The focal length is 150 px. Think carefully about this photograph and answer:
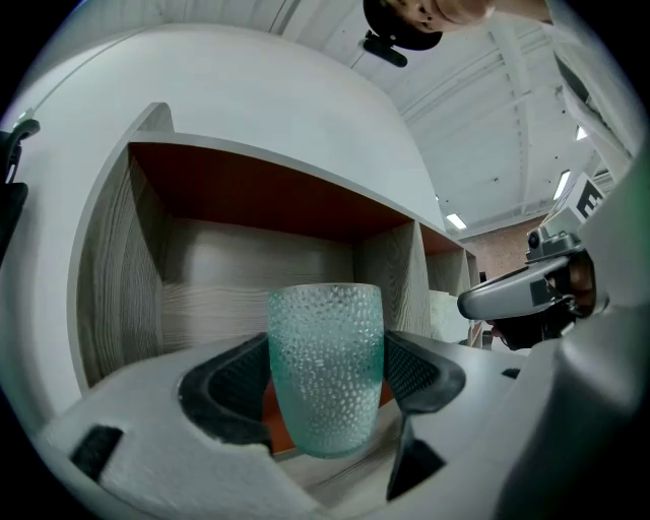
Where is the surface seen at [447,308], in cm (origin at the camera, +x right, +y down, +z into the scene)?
(21.5, 8.6, 22.3)

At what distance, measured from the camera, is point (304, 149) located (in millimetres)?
286

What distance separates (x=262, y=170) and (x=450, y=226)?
5539 millimetres

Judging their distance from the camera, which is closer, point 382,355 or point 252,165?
point 382,355

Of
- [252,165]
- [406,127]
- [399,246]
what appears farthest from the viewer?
[406,127]

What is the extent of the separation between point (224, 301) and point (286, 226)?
0.129 meters

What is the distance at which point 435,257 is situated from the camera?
16.43 inches

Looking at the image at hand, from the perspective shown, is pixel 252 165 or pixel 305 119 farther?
pixel 305 119

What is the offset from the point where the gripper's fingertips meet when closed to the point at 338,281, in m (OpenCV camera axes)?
(0.015, -0.014, 0.157)

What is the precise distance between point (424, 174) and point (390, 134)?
0.284m

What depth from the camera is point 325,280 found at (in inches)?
9.95

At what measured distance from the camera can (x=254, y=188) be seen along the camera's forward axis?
12.2 centimetres

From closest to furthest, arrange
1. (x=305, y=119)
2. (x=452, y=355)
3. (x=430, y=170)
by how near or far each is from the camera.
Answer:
(x=452, y=355), (x=305, y=119), (x=430, y=170)

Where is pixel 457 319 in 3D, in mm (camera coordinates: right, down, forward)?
(245, 111, 222)

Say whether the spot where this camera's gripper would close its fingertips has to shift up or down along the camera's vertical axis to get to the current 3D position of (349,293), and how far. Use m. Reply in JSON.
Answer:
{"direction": "up", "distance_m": 0.039}

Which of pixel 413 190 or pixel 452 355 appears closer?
pixel 452 355

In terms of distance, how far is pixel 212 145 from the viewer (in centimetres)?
7.4

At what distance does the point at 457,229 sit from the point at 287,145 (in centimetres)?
571.5

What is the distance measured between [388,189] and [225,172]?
1.481 ft

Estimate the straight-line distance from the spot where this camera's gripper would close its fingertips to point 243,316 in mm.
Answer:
134

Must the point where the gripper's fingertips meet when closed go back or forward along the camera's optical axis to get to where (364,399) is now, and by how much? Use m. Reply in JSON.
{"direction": "back", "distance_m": 0.052}

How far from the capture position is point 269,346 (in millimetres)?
72

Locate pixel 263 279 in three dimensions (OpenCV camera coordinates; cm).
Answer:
(-8.5, 2.8, 20.1)

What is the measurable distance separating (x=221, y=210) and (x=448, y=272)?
1.771ft

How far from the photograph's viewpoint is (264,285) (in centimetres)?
20.1

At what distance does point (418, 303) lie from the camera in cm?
17.7

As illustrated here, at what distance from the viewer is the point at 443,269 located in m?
0.394
